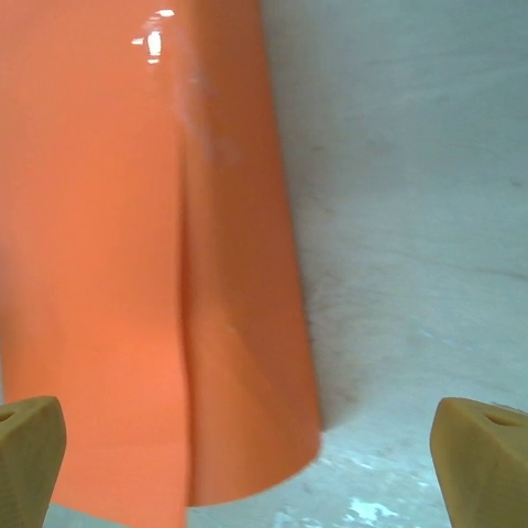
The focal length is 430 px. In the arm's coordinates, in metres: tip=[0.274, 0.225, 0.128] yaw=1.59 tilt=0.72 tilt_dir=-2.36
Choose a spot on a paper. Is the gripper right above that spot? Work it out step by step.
Paper: at (128, 220)
Spot straight below the gripper: (385, 344)
Error right in the picture ≈ -0.076 m
Error up in the picture ≈ 0.052 m
Picture right, in the arm's axes = (cos(yaw), sin(yaw)) = (cos(1.59), sin(1.59)) = (-0.019, 1.000)
Picture up, in the arm's axes = (-sin(yaw), cos(yaw)) = (-1.000, -0.019)
Move = error right × picture right + error up × picture up = -0.076 × (-0.019, 1.000) + 0.052 × (-1.000, -0.019) = (-0.051, -0.077) m
Goal = tip + move = (0.274, 0.225) + (-0.051, -0.077) = (0.223, 0.148) m
Distance to move = √((-0.051)² + (-0.077)²) = 0.092 m
Lined up (within 0.02 m)? 0.092 ≥ 0.02, so no
